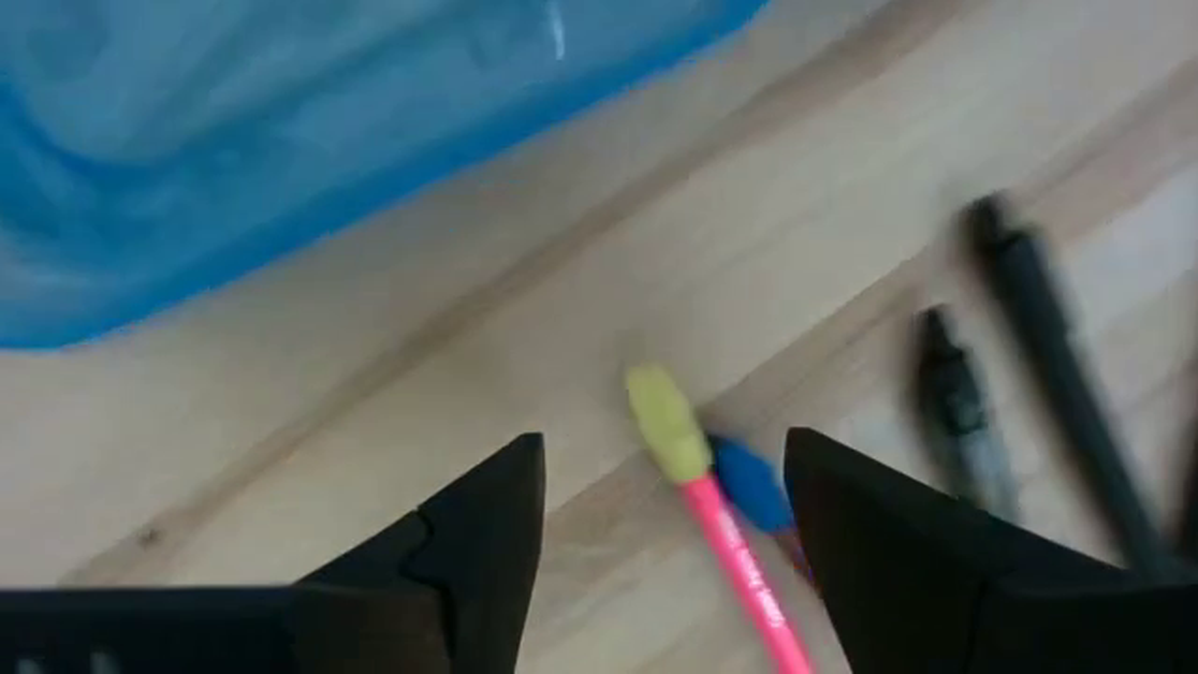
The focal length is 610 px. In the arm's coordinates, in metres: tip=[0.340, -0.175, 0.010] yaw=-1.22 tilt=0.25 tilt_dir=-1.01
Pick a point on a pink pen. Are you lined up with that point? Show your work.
Pink pen: at (708, 525)
Going straight down, the gripper lands at: (652, 439)
Offset right in the picture ~ 0.011 m
Offset up in the picture ~ -0.018 m
Picture right, in the arm's axes = (cos(yaw), sin(yaw)) = (cos(-1.22), sin(-1.22)) = (0.344, -0.939)
Picture up, in the arm's axes = (-sin(yaw), cos(yaw)) = (0.939, 0.344)
Move = offset right * picture right + offset up * picture up = 0.011 * (0.344, -0.939) + (-0.018) * (0.939, 0.344) = (-0.013, -0.017) m
Target = tip + move = (0.340, -0.175) + (-0.013, -0.017) = (0.327, -0.192) m
Length of the move = sqrt((-0.013)**2 + (-0.017)**2) = 0.021 m
Lined up (within 0.02 m)? 0.021 >= 0.02, so no
